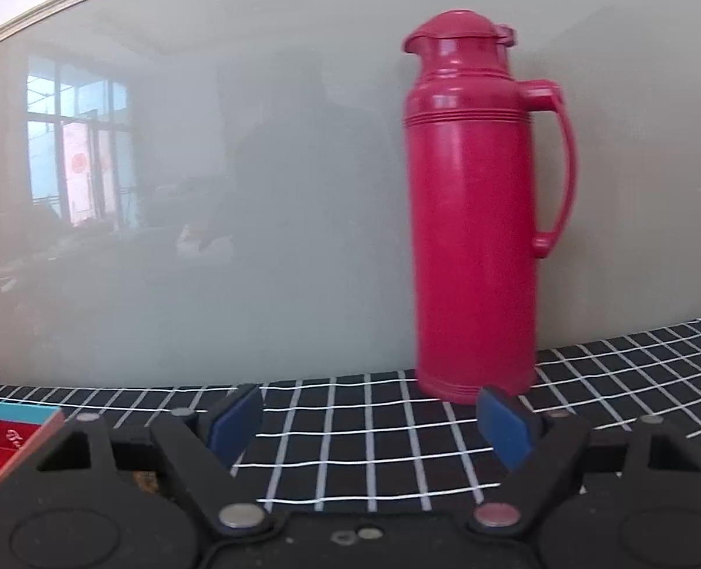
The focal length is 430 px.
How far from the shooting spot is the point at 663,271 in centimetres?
49.1

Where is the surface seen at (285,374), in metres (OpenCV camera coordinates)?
(-0.080, 0.109, 0.519)

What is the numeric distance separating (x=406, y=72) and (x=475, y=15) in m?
0.118

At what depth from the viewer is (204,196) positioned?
47.6 centimetres

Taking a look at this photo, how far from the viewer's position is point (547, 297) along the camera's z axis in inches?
19.69

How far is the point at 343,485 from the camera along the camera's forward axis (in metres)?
0.308

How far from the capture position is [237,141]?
0.462 meters

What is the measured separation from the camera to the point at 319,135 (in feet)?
1.513

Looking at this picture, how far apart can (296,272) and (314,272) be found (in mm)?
20

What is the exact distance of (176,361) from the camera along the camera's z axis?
1.699 feet

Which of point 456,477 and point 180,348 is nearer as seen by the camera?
point 456,477

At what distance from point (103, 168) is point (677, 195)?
76.4 cm

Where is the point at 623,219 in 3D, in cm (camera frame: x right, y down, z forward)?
(35.3, -8.6, 47.8)

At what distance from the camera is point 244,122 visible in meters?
0.458

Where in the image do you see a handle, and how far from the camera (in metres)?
(570, 155), 0.341 metres

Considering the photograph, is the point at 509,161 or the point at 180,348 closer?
the point at 509,161

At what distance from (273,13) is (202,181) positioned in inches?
8.52

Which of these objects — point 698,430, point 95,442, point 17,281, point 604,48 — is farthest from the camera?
point 17,281
